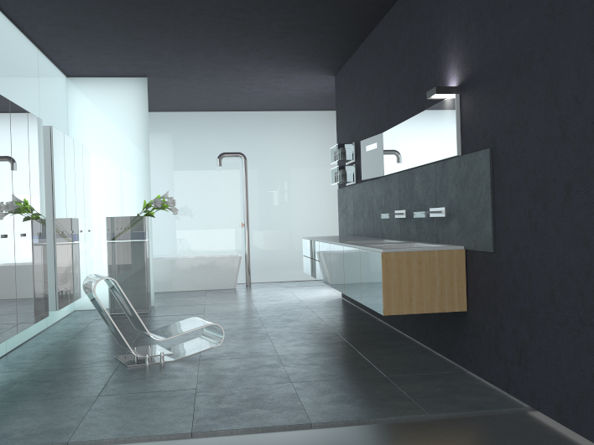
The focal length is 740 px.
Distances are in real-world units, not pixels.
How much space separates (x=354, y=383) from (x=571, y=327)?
2142 millimetres

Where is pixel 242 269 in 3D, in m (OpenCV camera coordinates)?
(-1.18, 1.03, 16.35)

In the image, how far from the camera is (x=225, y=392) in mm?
5947

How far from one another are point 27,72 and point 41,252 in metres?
2.66

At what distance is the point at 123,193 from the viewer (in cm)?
1230

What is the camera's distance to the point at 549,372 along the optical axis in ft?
15.6

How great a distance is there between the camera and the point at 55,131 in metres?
9.24

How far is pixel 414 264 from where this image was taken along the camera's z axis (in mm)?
6240

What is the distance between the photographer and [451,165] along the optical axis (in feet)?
21.5

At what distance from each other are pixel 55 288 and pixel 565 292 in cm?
644

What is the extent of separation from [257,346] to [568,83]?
15.6 ft

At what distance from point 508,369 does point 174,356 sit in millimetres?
3487

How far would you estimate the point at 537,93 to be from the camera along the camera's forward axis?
4.81 m

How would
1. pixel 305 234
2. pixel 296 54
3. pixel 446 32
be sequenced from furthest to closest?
pixel 305 234, pixel 296 54, pixel 446 32

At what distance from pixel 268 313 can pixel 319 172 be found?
6.14 meters

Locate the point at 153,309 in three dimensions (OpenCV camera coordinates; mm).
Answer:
(-2282, 1388, 11979)

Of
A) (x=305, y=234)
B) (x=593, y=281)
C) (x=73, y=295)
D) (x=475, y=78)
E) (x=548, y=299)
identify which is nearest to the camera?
(x=593, y=281)

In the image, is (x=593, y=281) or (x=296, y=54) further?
(x=296, y=54)

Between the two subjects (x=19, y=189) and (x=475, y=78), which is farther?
(x=19, y=189)

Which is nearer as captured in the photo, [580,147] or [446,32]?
[580,147]

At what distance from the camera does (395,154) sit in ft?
27.9

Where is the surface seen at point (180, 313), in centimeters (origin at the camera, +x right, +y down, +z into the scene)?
(-174, 137, 1128)

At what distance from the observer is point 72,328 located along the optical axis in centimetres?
1007
